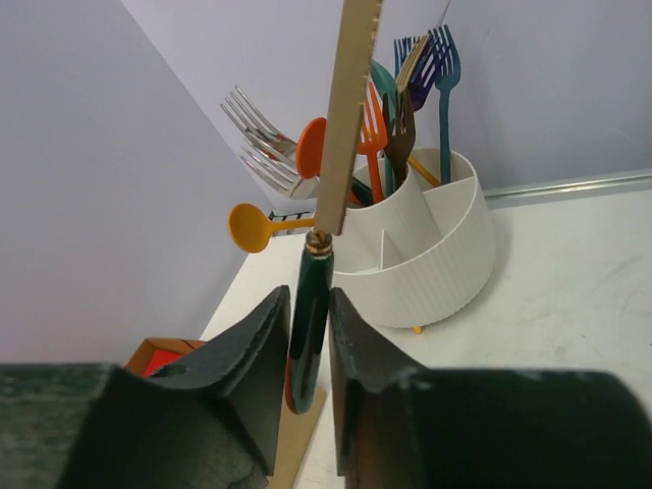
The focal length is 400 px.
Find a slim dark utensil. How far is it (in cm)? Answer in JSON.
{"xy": [449, 73], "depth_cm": 31.9}
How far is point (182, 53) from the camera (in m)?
0.478
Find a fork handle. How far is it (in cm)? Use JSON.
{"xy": [444, 138], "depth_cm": 33.0}
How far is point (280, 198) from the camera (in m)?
0.630
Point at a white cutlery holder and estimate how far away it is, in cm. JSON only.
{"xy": [388, 277], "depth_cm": 28.2}
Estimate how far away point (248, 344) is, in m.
0.090
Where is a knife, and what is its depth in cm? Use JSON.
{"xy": [311, 287], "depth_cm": 12.4}
